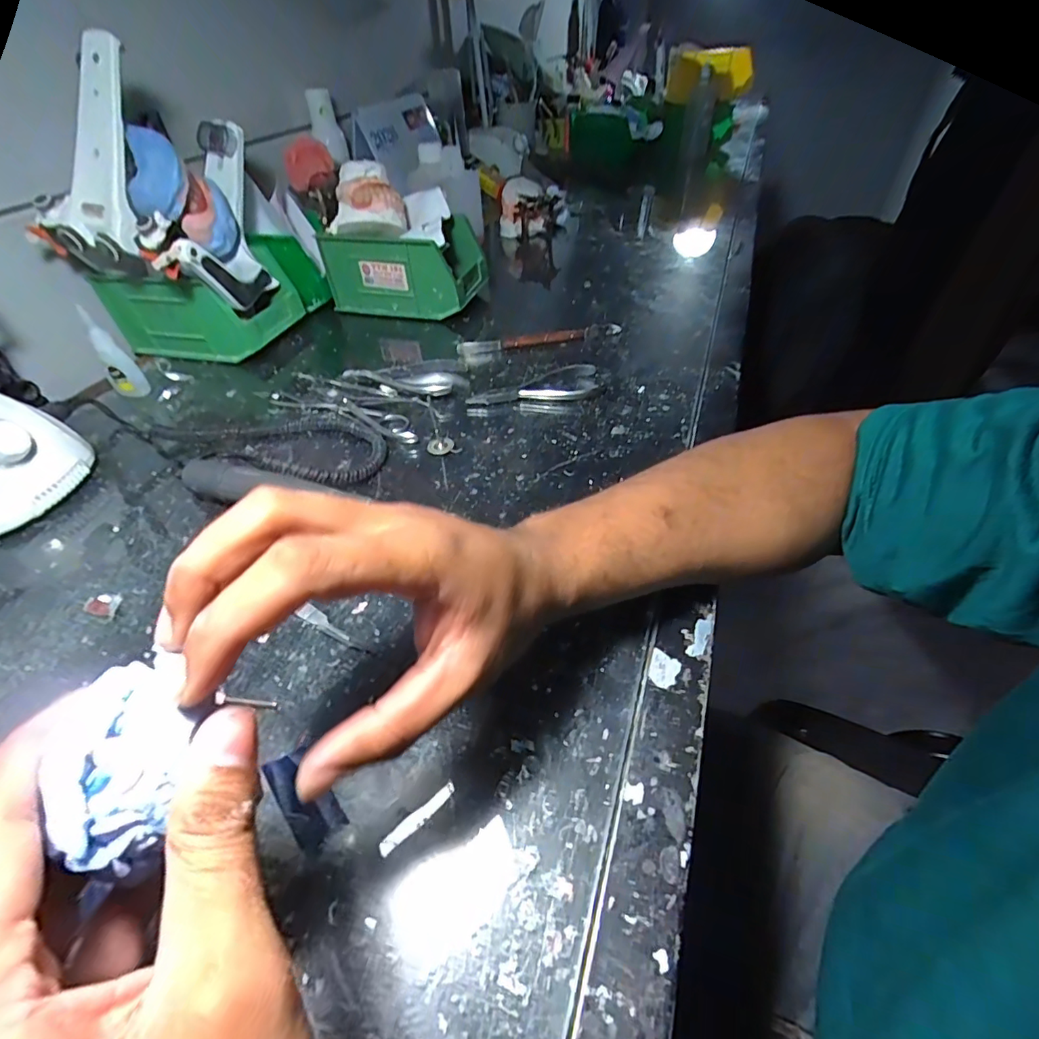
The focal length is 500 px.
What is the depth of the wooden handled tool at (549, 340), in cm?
52.9
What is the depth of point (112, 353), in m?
0.463
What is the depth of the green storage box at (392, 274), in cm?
60.4
